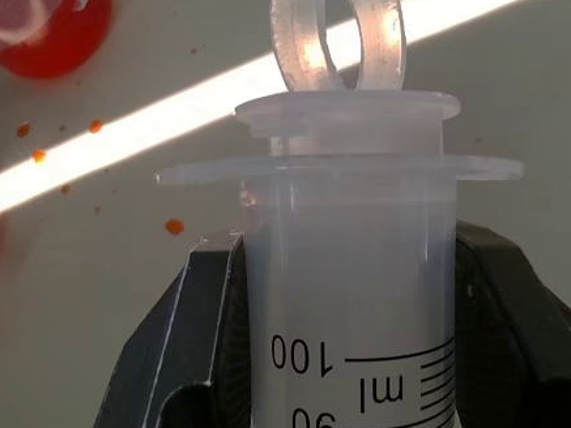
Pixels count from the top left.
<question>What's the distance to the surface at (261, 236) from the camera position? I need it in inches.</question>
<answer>3.2 inches, roughly.</answer>
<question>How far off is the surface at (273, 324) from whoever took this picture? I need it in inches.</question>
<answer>I'd say 3.1 inches.</answer>
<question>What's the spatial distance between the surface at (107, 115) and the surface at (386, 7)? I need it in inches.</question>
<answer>Around 7.1 inches, point to point.</answer>
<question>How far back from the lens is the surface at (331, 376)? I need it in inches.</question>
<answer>It's about 3.0 inches away.</answer>
